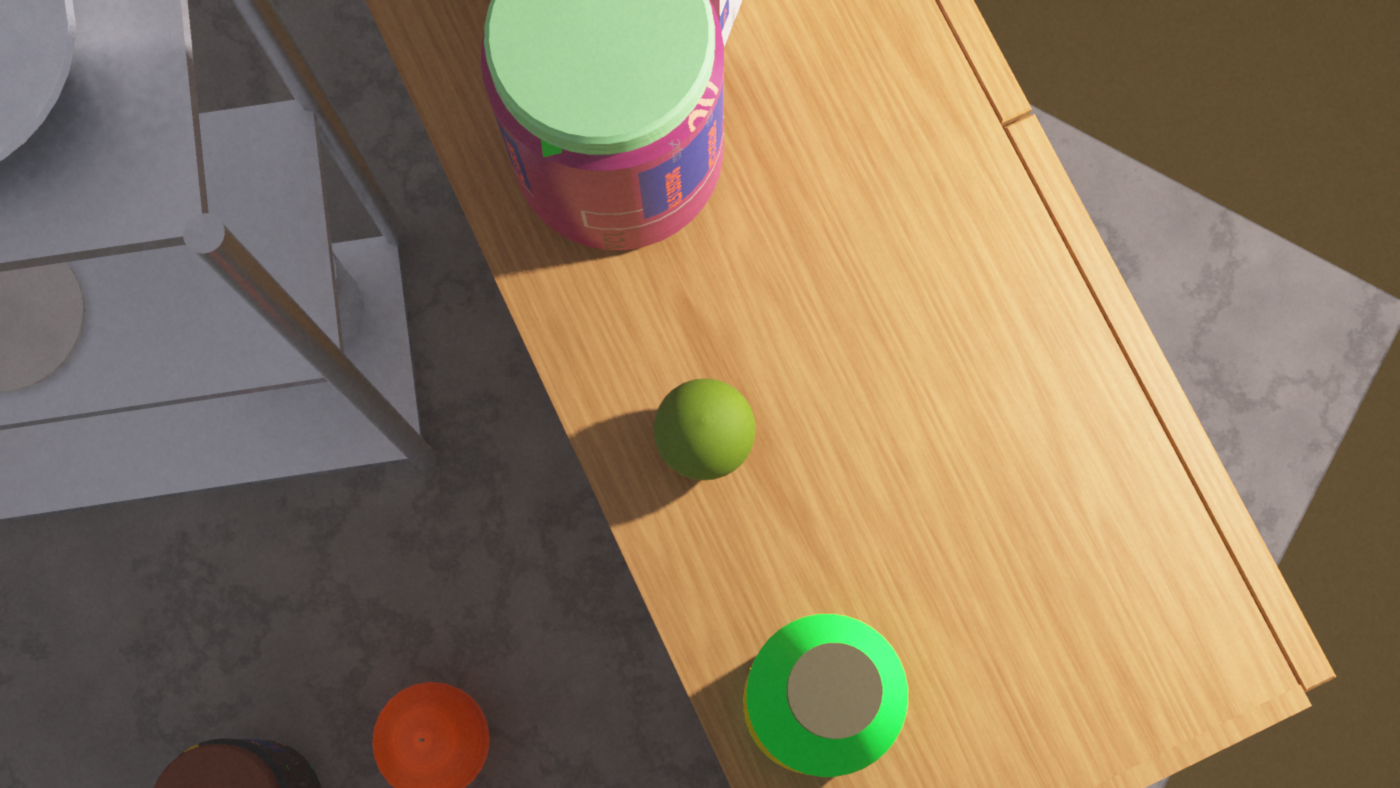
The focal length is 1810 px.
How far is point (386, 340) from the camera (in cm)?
129.5
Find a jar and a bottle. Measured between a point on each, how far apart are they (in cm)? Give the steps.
Jar: pixel (609, 112), depth: about 62.0 cm
Bottle: pixel (825, 696), depth: about 57.1 cm
Difference in the image plane: about 20.4 cm
Depth difference = 62.0 - 57.1 = 4.9 cm
Total distance = sqrt(difference in the image plane^2 + depth difference^2) = sqrt(20.4^2 + 4.9^2) = 21.0 cm
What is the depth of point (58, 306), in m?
1.011
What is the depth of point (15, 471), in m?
1.279
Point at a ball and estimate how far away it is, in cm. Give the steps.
Pixel: (704, 429)
Opposite edges: (688, 381), (720, 477)
Span in pixels = sqrt((720 - 688)^2 + (477 - 381)^2) = 101 px
Physical span: about 3.9 cm
Distance from the camera = focal length * physical span / span in pixels = 1810 * 3.9 / 101 = 69.9 cm
